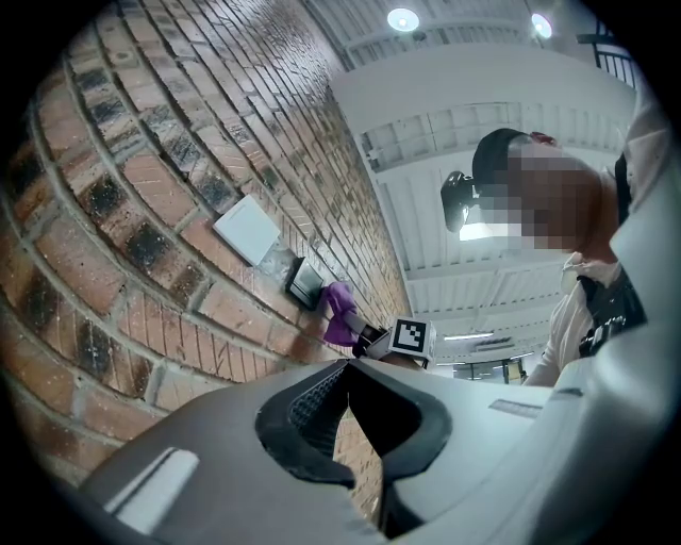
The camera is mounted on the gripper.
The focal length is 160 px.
| depth to the spot at pixel <218, 288> | 7.4 inches |
| nearest to cam (the panel at <305, 280>|the spot at pixel <233, 274>) | The spot at pixel <233, 274> |
| the spot at pixel <475, 370> distance to camera | 110.7 inches |
